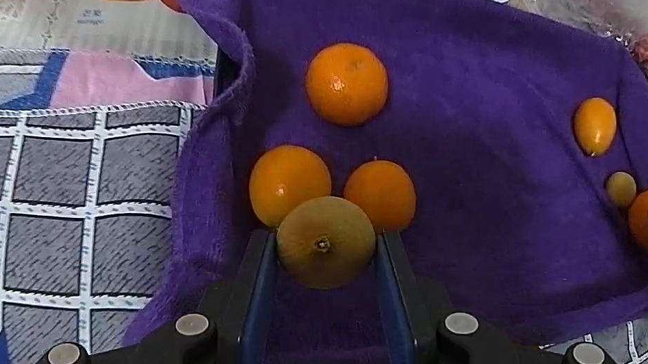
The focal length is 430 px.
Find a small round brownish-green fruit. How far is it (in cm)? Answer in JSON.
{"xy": [325, 240], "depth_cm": 11.1}
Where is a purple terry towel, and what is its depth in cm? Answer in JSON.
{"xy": [518, 227], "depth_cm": 21.4}
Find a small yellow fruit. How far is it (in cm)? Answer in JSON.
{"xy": [596, 117], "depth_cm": 24.9}
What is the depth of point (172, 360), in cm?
6.6
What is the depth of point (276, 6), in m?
0.225
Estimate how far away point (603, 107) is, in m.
0.249
